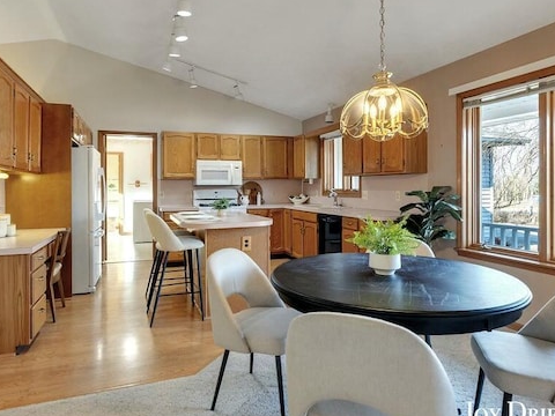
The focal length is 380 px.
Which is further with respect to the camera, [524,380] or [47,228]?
[47,228]

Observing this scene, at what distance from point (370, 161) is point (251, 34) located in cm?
205

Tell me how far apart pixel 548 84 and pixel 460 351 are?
208 centimetres

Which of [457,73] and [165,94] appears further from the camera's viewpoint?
[165,94]

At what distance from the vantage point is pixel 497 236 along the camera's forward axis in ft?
11.7

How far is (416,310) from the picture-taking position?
1.42 meters

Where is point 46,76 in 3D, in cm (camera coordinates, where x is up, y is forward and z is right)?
(189, 535, -332)

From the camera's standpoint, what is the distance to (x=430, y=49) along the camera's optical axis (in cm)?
357

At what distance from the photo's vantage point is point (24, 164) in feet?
11.2

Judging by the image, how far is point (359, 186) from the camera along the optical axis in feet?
18.4

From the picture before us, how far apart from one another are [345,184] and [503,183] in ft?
8.90

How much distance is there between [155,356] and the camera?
2.72 metres

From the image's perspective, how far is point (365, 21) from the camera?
336cm

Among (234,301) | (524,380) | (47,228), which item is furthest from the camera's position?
(47,228)

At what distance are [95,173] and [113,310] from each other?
162 cm

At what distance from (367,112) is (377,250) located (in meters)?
0.90

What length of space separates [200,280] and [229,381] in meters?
1.33

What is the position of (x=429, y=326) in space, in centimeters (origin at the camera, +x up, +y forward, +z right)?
(-43, 142, 56)

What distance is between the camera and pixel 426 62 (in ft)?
12.7

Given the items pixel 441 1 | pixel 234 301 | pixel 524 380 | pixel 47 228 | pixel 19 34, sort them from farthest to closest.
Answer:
pixel 19 34 → pixel 47 228 → pixel 234 301 → pixel 441 1 → pixel 524 380

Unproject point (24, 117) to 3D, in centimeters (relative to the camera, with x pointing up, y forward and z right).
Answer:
(84, 343, -232)

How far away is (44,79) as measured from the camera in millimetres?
5338

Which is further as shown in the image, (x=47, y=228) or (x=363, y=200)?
(x=363, y=200)
